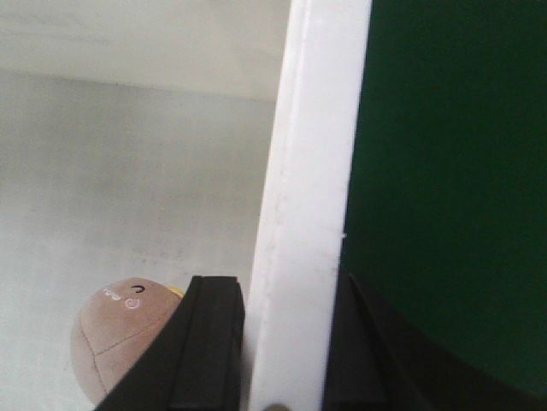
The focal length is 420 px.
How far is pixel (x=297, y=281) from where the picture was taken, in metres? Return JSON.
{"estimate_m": 0.09}
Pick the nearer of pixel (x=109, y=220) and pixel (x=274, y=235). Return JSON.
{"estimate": "pixel (x=274, y=235)"}
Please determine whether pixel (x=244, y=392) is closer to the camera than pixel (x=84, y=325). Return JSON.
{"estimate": true}
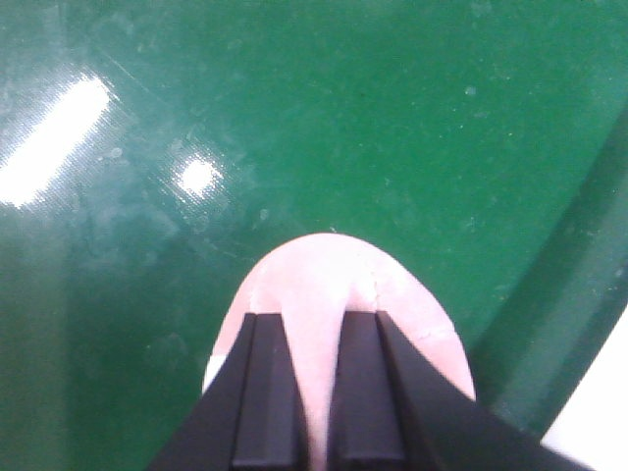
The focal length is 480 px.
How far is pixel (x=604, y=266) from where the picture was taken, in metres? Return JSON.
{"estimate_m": 0.21}
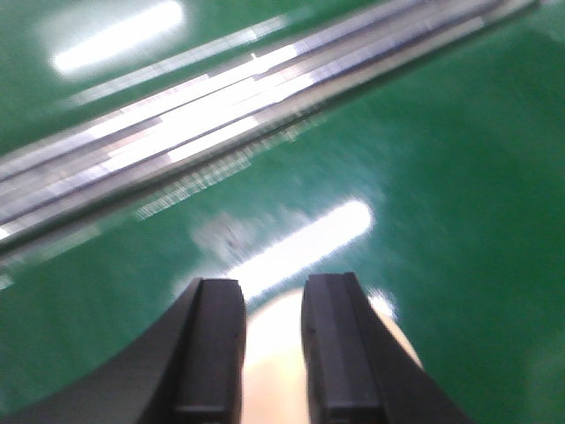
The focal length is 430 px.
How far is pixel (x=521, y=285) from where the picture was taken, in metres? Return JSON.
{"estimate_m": 0.22}
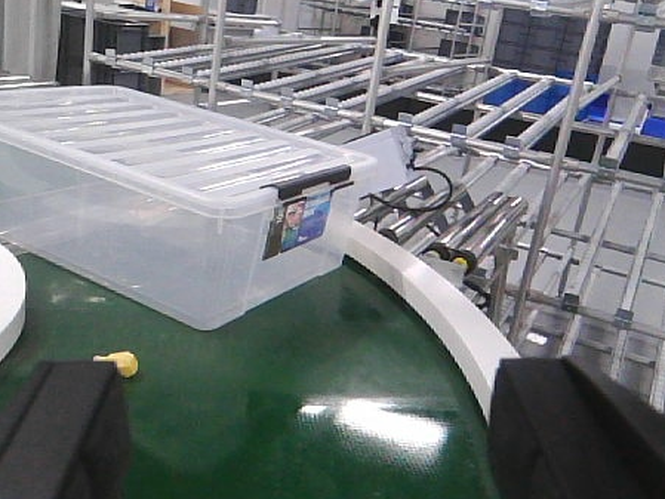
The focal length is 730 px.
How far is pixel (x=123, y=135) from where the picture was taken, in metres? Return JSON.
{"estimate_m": 1.05}
